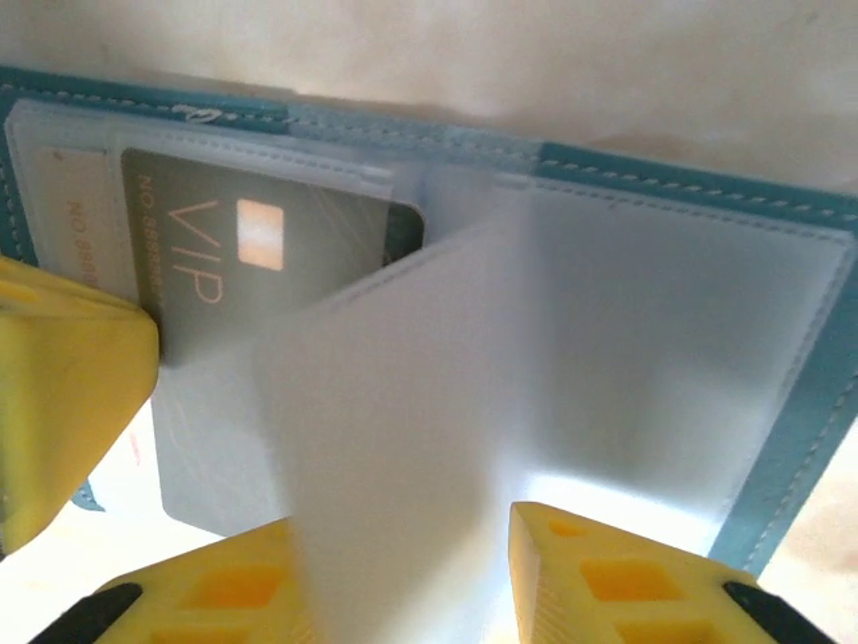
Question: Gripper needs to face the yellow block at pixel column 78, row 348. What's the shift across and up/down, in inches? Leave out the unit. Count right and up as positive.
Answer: -2, 1

